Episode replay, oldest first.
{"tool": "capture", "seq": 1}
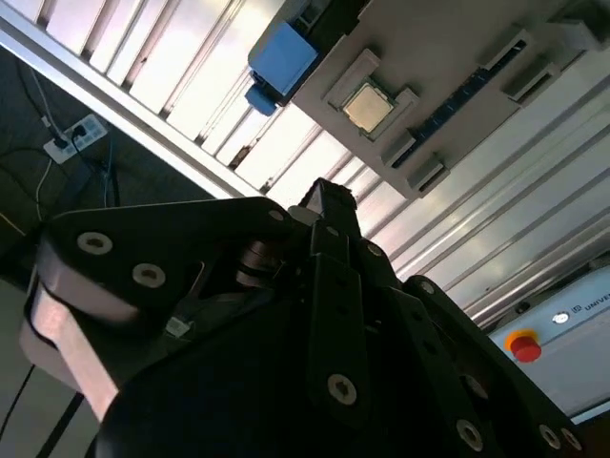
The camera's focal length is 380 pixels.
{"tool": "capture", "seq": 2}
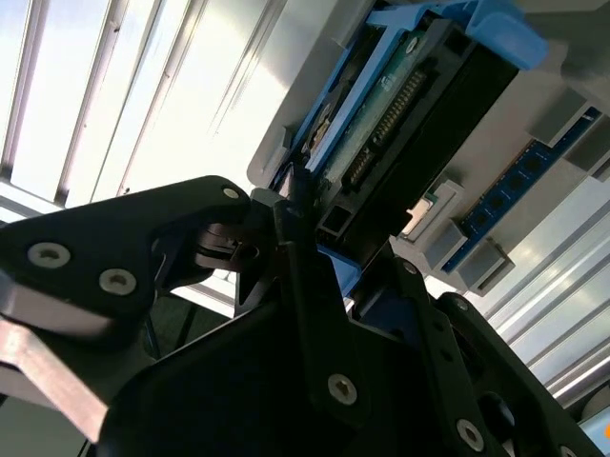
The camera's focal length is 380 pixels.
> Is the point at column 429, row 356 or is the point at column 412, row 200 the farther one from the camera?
The point at column 412, row 200.
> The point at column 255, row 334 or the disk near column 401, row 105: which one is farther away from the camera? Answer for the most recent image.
The disk near column 401, row 105.
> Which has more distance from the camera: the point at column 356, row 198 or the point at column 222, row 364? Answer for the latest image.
The point at column 356, row 198.
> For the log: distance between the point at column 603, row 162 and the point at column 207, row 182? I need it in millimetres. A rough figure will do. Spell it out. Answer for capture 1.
Three hundred eighty-nine millimetres.
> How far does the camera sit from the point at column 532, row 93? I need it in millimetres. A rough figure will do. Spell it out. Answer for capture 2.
Two hundred thirty-seven millimetres.
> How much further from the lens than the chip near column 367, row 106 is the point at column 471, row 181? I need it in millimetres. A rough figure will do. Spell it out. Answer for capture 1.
Fifty-two millimetres.
